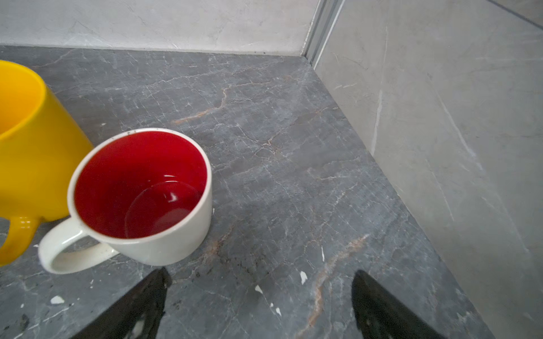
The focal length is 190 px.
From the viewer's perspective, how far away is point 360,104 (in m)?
0.380

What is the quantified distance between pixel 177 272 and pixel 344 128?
1.021 ft

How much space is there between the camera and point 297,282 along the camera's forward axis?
0.190 meters

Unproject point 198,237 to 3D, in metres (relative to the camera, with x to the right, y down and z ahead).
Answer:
(-0.053, 0.055, 0.165)

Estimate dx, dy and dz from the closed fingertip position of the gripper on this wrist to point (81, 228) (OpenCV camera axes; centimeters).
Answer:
(-9.9, -1.9, 1.4)

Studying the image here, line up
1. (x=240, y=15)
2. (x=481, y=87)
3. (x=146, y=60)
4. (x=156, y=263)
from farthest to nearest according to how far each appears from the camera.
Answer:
(x=240, y=15), (x=146, y=60), (x=481, y=87), (x=156, y=263)

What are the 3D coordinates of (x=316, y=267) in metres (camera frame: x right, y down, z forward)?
(0.060, 0.097, 0.201)

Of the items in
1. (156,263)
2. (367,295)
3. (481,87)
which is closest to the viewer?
(367,295)

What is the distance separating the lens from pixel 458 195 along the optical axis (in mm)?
261

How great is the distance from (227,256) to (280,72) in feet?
1.094

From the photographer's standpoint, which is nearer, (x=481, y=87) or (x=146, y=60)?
(x=481, y=87)

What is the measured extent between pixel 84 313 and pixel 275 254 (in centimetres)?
16.4

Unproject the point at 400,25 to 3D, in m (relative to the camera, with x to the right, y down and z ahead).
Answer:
(0.221, -0.211, 0.296)

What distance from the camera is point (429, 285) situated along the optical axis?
8.46 inches

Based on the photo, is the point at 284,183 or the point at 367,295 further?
the point at 284,183

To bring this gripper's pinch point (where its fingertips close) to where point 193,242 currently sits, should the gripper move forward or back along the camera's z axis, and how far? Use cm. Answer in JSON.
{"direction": "forward", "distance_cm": 6.7}

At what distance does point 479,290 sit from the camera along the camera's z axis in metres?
0.251

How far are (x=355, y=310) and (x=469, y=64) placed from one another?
0.314 metres

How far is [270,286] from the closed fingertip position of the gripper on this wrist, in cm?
10.6

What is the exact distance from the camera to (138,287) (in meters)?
0.082

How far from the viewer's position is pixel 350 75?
1.280 ft

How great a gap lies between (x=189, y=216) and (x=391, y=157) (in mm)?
356

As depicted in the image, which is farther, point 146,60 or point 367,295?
point 146,60

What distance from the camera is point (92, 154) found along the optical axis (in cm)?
12.9

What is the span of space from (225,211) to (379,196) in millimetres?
214

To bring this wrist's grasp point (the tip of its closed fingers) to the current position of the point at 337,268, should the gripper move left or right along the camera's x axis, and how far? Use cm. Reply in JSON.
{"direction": "right", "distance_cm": 8.6}

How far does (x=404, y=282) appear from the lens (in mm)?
211
